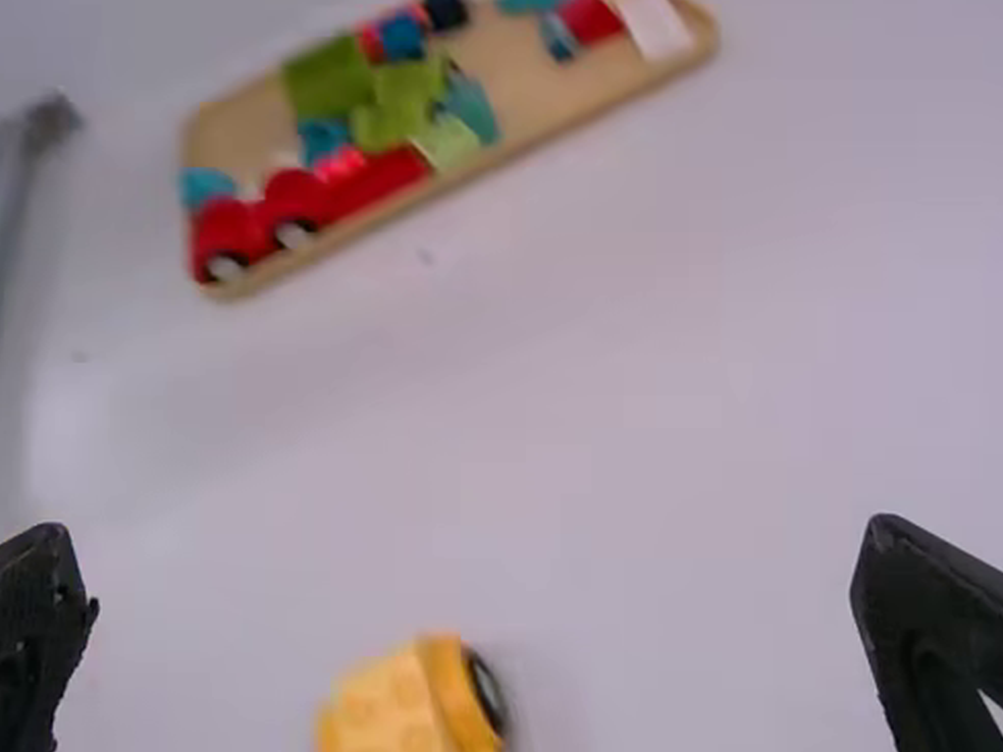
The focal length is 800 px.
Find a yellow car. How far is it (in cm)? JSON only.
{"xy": [431, 697], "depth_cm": 25.0}
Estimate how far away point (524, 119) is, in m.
0.52
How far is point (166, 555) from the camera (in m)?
0.38
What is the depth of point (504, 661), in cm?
29.0
